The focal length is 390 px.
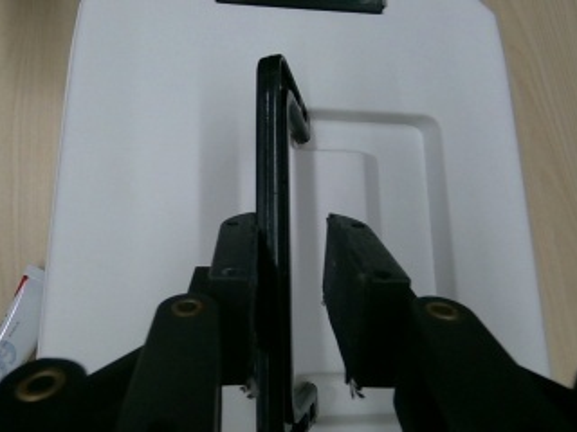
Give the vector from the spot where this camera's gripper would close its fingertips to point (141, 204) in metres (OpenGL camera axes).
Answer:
(-0.044, 0.010, -0.005)

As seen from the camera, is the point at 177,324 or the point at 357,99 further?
the point at 357,99

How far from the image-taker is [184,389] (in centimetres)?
4.9

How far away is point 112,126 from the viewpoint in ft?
0.44

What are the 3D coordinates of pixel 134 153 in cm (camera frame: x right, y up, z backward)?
(-5.1, 2.1, -12.5)

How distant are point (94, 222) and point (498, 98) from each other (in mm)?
159

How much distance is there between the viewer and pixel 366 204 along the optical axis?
0.452ft

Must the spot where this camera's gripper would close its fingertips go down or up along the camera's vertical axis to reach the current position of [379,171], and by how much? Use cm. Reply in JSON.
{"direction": "up", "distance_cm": 2.3}

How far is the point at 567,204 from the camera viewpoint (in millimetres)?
340

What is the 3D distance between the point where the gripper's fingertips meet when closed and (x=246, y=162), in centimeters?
3.0

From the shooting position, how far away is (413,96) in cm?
15.5

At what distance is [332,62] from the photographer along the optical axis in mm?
147

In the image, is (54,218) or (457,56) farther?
(457,56)

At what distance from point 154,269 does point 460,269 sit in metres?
0.10

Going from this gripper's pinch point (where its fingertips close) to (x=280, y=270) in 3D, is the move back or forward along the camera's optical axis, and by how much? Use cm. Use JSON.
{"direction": "back", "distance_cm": 2.5}

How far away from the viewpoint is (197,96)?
0.13 metres

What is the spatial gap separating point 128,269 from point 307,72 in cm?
9.2

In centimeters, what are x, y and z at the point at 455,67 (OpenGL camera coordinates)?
(6.4, 5.8, -15.8)

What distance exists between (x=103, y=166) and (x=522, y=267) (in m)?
0.15

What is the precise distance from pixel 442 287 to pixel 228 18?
12.1 cm

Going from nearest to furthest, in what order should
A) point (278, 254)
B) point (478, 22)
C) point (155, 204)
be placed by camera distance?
point (278, 254) → point (155, 204) → point (478, 22)

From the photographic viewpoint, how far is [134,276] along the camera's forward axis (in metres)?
0.11

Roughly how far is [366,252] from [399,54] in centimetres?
10.4

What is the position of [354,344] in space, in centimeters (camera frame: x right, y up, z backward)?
(1.3, -2.5, -7.7)

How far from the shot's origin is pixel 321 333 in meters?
0.12

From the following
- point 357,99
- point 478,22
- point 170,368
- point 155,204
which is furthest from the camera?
point 478,22

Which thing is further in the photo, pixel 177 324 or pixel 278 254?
pixel 278 254
